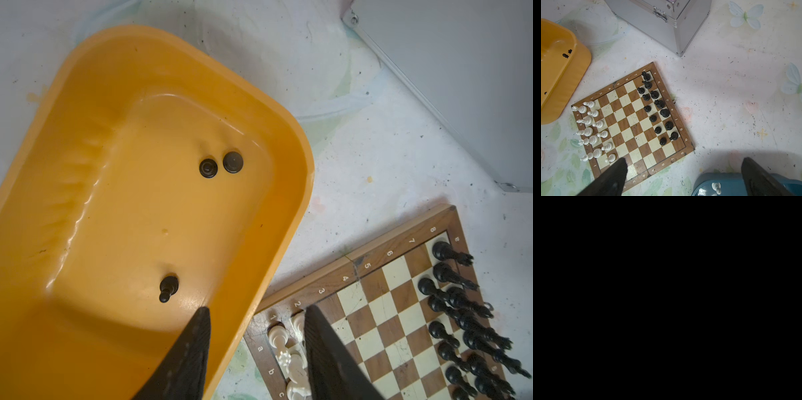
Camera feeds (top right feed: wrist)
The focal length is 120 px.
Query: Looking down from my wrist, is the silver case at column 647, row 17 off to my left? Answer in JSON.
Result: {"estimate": true}
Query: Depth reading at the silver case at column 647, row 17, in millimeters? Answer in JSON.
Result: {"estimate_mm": 263}
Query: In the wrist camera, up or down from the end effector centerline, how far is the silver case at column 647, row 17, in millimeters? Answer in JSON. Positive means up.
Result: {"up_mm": 115}
